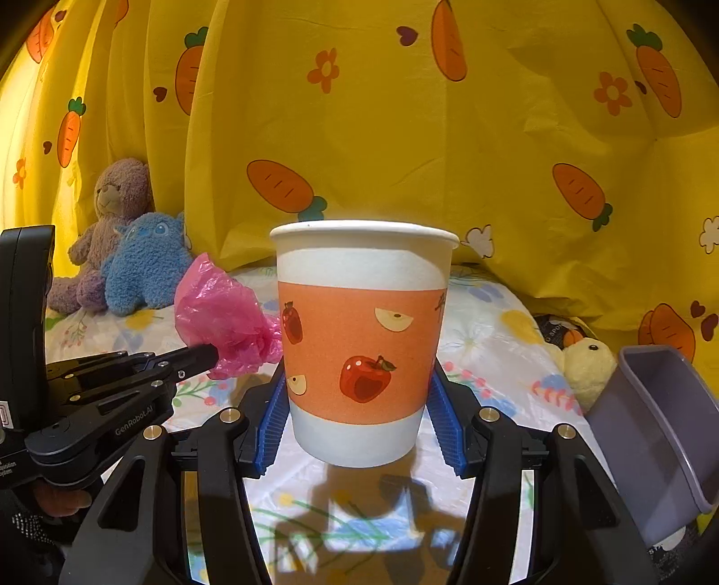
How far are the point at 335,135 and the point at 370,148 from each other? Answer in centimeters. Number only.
7.0

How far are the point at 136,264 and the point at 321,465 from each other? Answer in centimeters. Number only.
43.4

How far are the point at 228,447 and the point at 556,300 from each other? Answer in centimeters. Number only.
59.7

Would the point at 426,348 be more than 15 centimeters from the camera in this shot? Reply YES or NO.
NO

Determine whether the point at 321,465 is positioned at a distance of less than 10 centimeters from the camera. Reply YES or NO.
NO

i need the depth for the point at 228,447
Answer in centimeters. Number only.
6.1

